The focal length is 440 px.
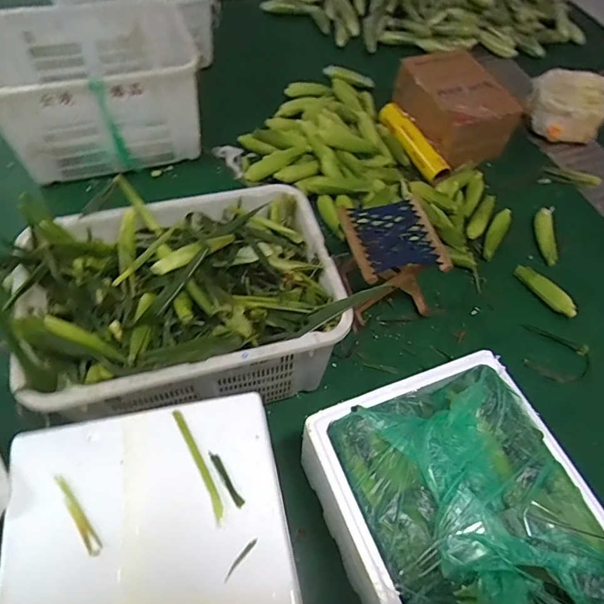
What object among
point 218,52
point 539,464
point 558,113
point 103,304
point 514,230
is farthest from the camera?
point 218,52

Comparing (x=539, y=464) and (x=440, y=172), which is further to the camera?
(x=440, y=172)

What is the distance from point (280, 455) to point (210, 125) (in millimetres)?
1519

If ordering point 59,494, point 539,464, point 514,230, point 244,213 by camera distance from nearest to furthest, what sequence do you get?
point 59,494, point 539,464, point 244,213, point 514,230

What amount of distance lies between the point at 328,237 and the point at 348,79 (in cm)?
90.9

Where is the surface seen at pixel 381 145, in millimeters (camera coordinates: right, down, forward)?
(312, -602, 1804)

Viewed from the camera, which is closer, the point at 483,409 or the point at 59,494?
the point at 59,494

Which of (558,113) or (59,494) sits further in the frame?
(558,113)

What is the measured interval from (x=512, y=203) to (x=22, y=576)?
1888 millimetres

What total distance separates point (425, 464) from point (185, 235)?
2.484 ft

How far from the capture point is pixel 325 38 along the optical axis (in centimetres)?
246.0

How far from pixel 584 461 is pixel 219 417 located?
1.082 m

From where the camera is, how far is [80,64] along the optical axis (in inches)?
69.39

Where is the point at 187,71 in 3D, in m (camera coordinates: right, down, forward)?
(-0.361, -0.722, 1.492)

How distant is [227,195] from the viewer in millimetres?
1134

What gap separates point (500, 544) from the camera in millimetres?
703

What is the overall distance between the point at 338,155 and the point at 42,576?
1524mm

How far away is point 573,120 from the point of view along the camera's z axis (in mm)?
1875

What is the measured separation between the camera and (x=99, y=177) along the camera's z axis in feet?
5.524

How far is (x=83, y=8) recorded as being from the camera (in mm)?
1625

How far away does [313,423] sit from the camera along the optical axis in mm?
846

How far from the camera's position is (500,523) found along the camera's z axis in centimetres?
73.4

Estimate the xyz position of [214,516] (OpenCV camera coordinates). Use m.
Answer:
(-0.143, 0.351, 0.693)
